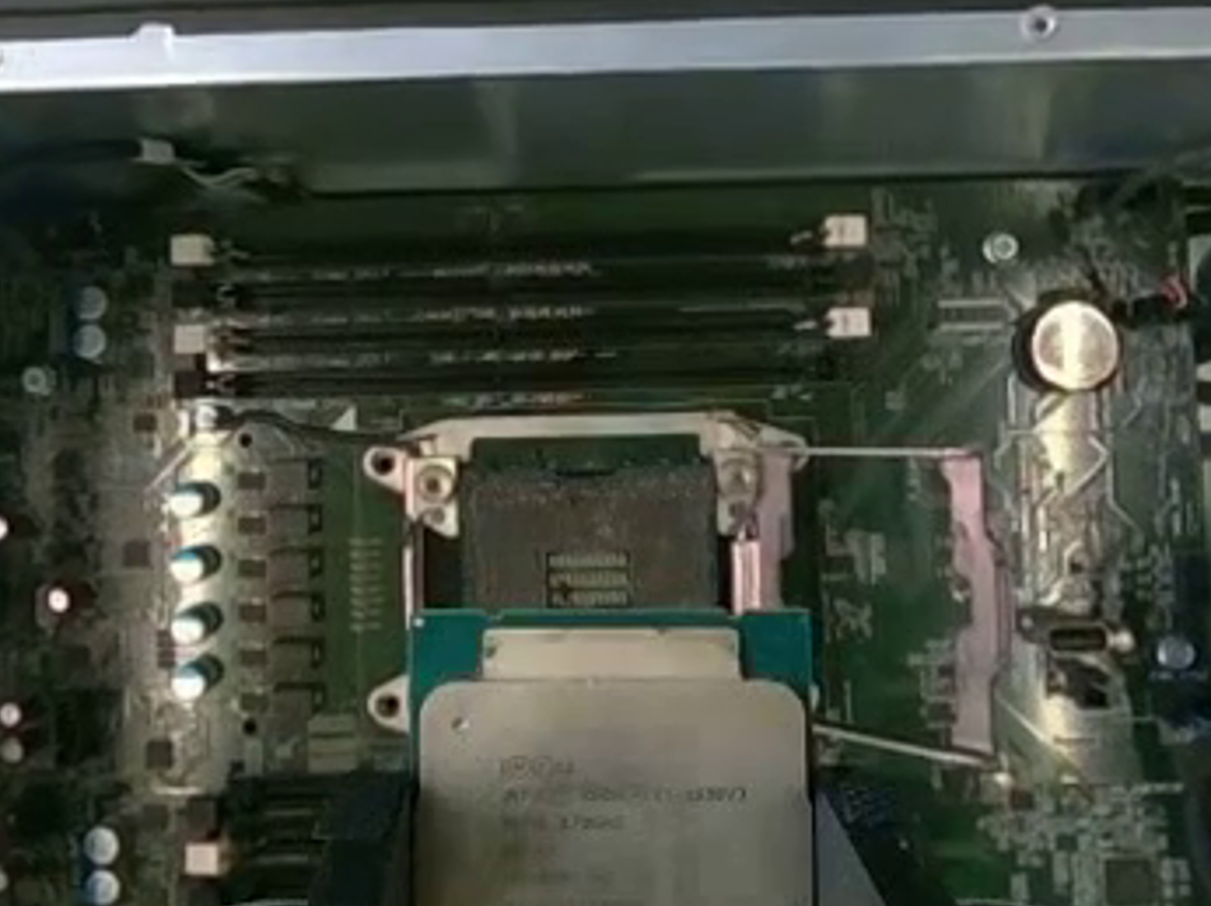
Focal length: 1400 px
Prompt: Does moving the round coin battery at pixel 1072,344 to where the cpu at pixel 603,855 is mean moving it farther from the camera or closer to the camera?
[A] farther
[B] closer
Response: B

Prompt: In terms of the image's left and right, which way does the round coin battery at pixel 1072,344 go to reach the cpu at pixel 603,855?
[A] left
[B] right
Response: A

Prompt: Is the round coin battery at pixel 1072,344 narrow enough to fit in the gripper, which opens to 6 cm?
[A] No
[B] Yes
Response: B

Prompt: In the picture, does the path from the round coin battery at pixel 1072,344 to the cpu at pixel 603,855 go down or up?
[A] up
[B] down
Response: B

